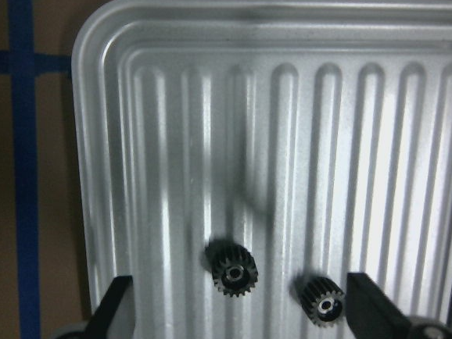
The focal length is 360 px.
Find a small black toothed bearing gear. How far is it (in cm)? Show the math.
Pixel: (234, 272)
Opposite edges: (228, 246), (240, 294)
Size in the image = sqrt((240 - 228)^2 + (294 - 246)^2) = 49 px
Actual size: about 2.3 cm
Depth = focal length * actual size / size in the image = 360 * 2.3 / 49 = 16.9 cm
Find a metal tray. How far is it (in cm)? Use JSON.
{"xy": [285, 126], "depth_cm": 17.4}
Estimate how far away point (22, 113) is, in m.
0.164
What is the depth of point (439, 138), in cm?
18.2
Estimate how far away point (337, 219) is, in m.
0.187
